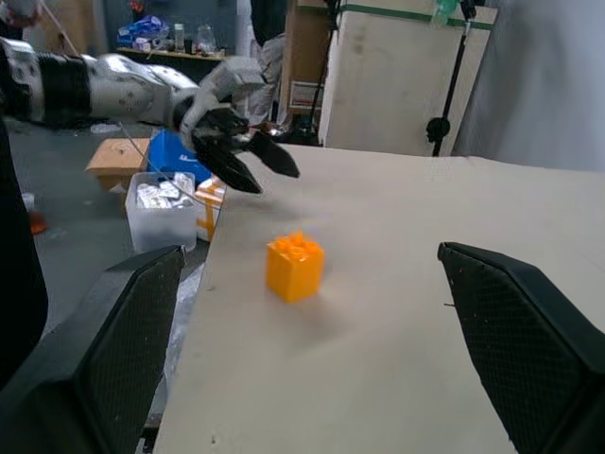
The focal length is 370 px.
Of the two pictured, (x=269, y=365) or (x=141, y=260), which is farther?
(x=269, y=365)

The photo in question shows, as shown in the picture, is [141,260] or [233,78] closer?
[141,260]

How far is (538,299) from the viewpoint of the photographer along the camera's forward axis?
0.223 ft

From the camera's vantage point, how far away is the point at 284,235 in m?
0.358

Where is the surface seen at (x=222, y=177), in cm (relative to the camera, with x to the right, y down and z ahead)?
(-7.6, -4.9, 37.8)

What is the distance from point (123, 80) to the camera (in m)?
0.370

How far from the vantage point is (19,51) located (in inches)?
12.56

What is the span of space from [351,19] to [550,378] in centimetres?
116.7

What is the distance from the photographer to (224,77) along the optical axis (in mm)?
358

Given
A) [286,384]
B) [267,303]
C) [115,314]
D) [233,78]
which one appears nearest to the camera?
[115,314]

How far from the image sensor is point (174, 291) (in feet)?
0.311

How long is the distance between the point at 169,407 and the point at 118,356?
156 mm

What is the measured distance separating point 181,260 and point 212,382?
13.3cm

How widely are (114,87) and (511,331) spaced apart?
0.401m

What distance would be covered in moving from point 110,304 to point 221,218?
0.307 m

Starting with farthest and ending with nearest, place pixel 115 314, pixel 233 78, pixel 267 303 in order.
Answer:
pixel 233 78, pixel 267 303, pixel 115 314

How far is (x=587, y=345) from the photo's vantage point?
0.059 metres

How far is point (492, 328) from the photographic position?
79 mm

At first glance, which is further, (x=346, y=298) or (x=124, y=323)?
(x=346, y=298)

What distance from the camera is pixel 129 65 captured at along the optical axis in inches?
15.08

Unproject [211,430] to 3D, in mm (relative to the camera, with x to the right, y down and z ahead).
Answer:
(-44, 105, 188)

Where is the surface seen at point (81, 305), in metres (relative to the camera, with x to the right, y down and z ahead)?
(-0.039, 0.014, 0.066)

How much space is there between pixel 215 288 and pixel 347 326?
10.2 cm
